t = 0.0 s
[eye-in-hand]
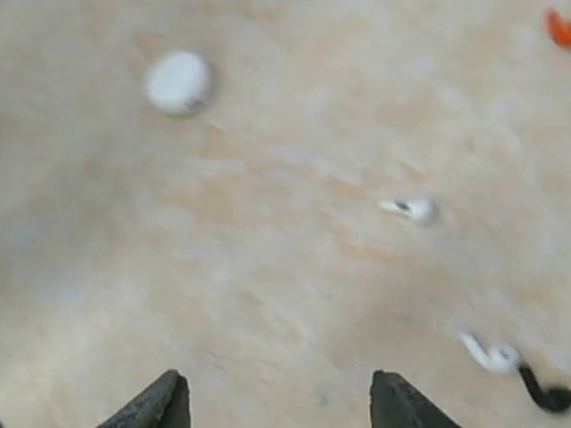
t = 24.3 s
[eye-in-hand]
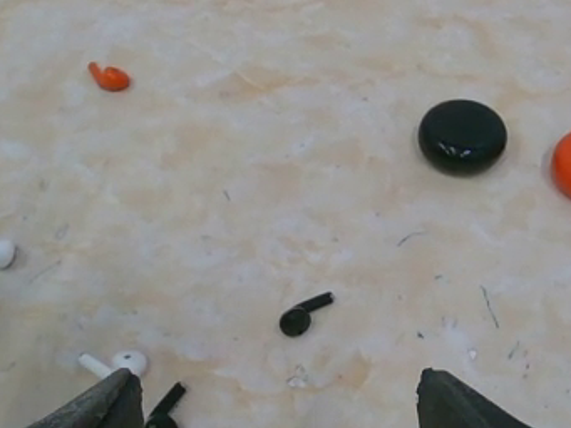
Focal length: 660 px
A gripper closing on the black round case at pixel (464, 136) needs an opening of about 0.048 m.
